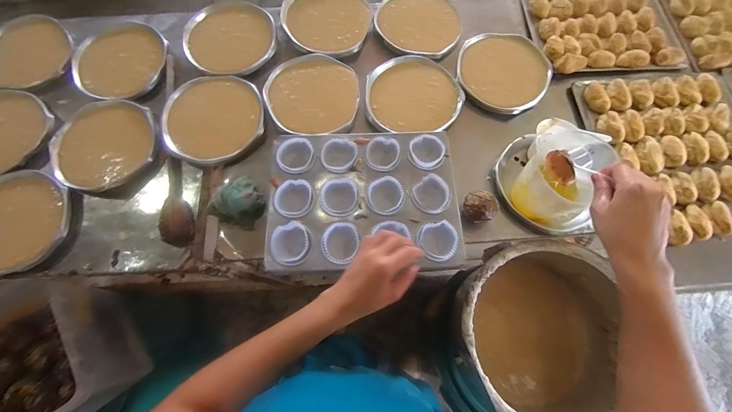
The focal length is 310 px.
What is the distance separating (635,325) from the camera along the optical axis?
0.334 m

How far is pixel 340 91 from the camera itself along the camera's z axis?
0.662m

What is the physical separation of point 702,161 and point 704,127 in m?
0.078

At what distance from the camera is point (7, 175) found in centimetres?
60.8

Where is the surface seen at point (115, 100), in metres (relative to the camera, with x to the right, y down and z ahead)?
(-0.523, -0.221, 0.653)

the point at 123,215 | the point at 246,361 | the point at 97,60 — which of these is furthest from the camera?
the point at 97,60

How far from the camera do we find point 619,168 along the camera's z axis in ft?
1.245

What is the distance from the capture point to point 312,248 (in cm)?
53.0

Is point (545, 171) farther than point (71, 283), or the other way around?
point (71, 283)

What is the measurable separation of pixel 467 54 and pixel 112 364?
3.396 feet

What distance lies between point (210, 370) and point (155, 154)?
0.454 metres

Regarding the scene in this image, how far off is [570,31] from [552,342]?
73.1cm

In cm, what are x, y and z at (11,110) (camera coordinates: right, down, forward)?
(-72.5, -19.6, 64.0)

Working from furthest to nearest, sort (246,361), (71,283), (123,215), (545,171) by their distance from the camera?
(71,283)
(123,215)
(545,171)
(246,361)

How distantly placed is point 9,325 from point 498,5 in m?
1.395

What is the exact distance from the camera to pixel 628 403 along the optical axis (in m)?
0.325

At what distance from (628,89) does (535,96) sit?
206 mm

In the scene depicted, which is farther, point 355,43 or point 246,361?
point 355,43

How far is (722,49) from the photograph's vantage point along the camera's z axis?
701 millimetres

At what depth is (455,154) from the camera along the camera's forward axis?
63.4cm

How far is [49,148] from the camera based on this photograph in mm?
614

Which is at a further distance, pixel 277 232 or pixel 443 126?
pixel 443 126

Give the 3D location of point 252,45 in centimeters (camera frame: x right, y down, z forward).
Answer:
(-25.6, -36.4, 70.7)
